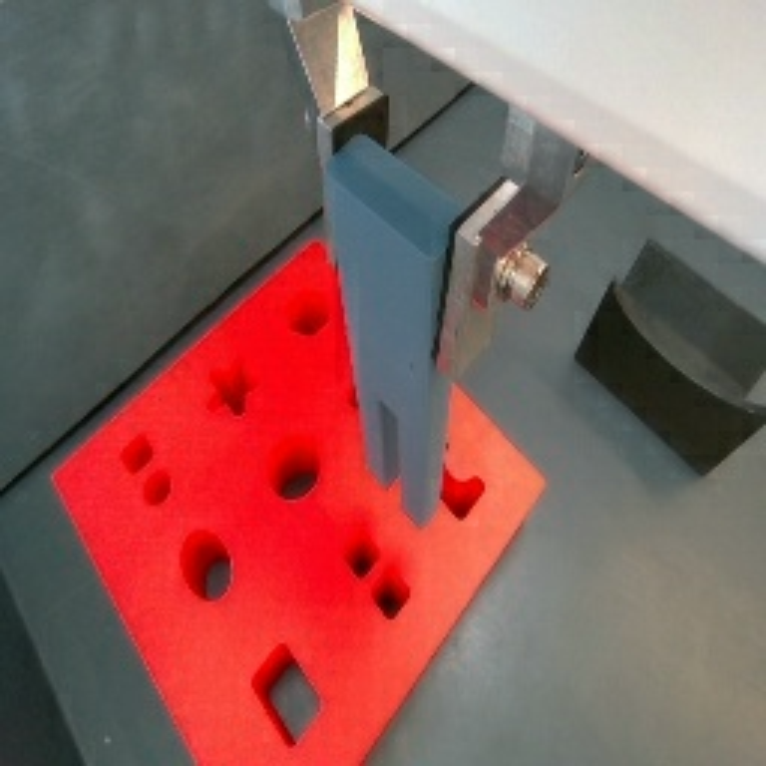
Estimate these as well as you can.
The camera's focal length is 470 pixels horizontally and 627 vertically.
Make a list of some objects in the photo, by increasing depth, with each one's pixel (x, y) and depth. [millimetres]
- red board with holes: [279, 602], 273 mm
- black curved block: [683, 357], 401 mm

